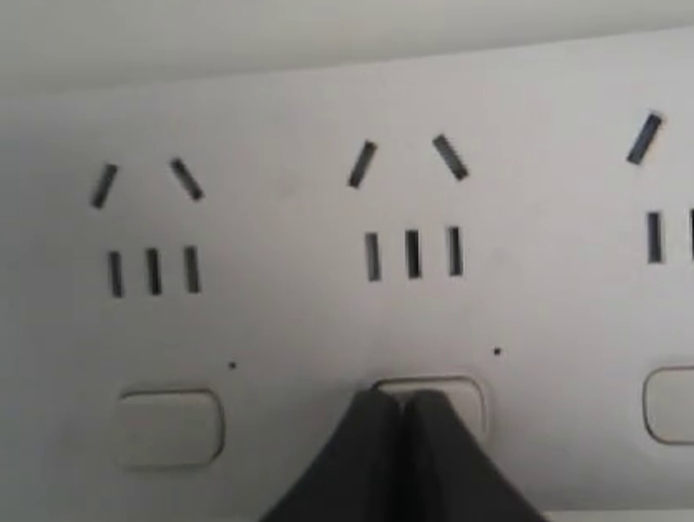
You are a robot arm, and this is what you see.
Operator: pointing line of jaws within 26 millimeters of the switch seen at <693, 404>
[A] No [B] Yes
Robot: [A]
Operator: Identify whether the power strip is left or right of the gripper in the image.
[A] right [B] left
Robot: [A]
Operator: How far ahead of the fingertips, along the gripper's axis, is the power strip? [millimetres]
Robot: 12 millimeters
